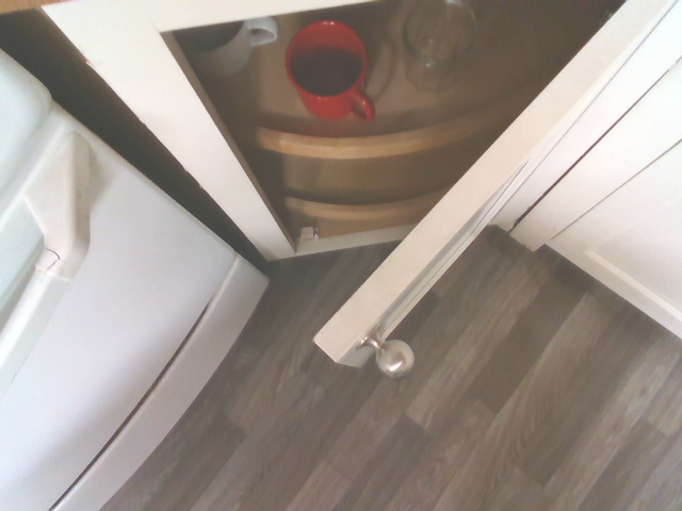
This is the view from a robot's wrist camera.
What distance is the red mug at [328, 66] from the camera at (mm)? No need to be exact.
770 millimetres
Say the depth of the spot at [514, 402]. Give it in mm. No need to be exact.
1132 millimetres
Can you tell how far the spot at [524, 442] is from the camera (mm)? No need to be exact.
1121 millimetres
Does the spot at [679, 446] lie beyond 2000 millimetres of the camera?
no
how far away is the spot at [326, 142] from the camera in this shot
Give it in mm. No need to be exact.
739 millimetres
